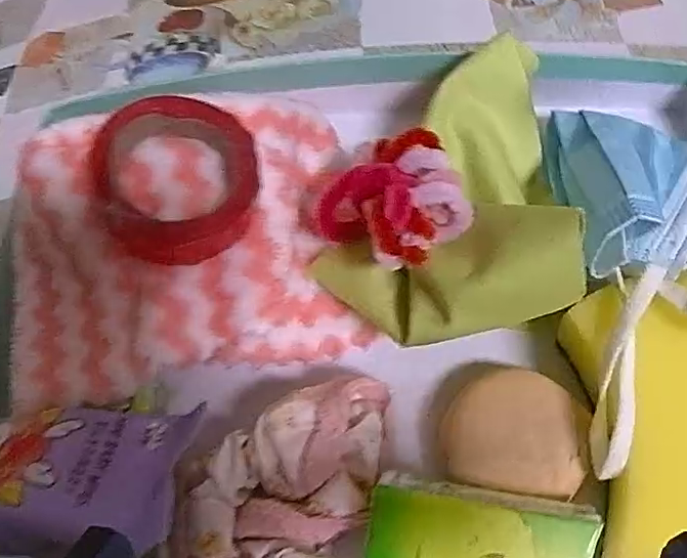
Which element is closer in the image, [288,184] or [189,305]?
[189,305]

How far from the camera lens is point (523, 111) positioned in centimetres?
23.2

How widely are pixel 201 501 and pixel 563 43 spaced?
265mm

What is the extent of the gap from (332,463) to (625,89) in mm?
203

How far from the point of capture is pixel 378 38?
11.73 inches

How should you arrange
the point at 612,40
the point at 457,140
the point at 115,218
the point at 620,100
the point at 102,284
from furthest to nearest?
the point at 612,40
the point at 620,100
the point at 457,140
the point at 102,284
the point at 115,218

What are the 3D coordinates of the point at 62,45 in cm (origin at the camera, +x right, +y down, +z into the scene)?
(-16.7, -14.1, 33.0)

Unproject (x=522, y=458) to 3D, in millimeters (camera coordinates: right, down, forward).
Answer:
(54, 54, 181)

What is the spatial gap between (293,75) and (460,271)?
0.409 feet

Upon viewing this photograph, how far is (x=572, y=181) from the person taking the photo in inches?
8.58

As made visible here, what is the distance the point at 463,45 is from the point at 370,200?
140mm

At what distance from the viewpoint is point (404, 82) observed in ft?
0.849

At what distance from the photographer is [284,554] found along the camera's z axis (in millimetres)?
165

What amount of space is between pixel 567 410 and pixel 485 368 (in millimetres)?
36

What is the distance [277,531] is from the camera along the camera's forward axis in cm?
17.3

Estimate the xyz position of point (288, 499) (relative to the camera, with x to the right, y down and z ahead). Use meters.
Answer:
(-0.017, 0.066, 0.180)

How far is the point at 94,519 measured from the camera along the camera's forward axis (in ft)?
0.464

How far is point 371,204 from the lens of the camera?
196 mm

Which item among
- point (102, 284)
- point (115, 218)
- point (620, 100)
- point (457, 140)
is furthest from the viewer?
point (620, 100)

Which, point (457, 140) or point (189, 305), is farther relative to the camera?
point (457, 140)

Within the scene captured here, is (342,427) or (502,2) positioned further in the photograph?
(502,2)

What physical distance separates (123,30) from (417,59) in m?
0.183

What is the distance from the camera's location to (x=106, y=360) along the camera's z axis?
0.191 meters
